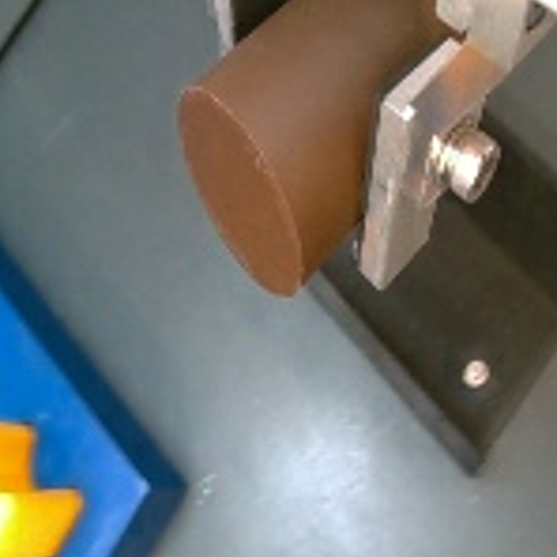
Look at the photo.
The extra depth of point (152, 295) over point (521, 397) is 7 cm.
The extra depth of point (95, 321) over point (442, 265) is 6 cm.
The extra depth of point (363, 476) over point (310, 62) is 18 cm.
